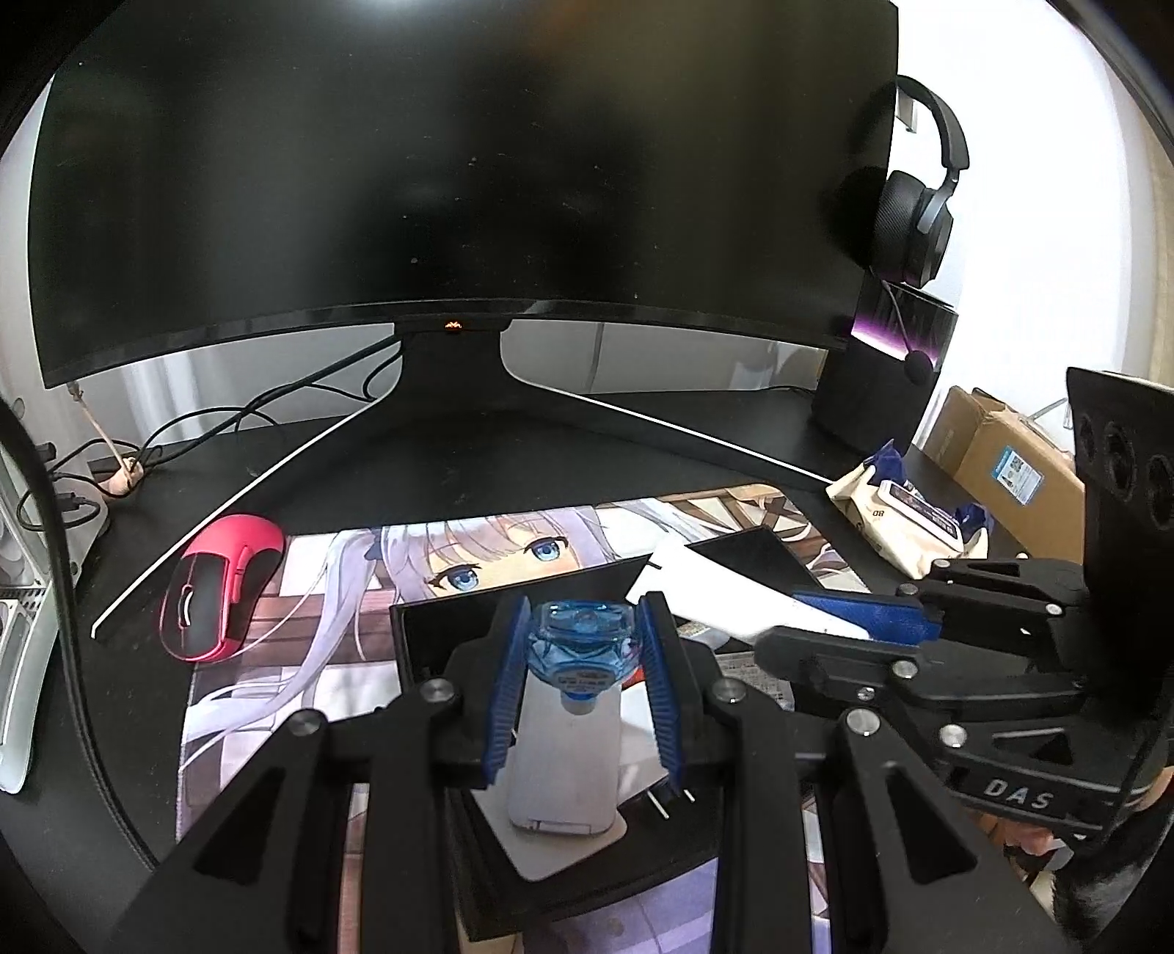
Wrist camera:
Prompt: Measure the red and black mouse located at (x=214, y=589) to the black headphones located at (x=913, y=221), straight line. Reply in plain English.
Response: Straight-line distance, the red and black mouse located at (x=214, y=589) to the black headphones located at (x=913, y=221): 491 mm.

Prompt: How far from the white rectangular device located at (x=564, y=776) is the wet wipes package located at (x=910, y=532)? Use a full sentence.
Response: A straight line from the wet wipes package located at (x=910, y=532) to the white rectangular device located at (x=564, y=776) would be 321 mm long.

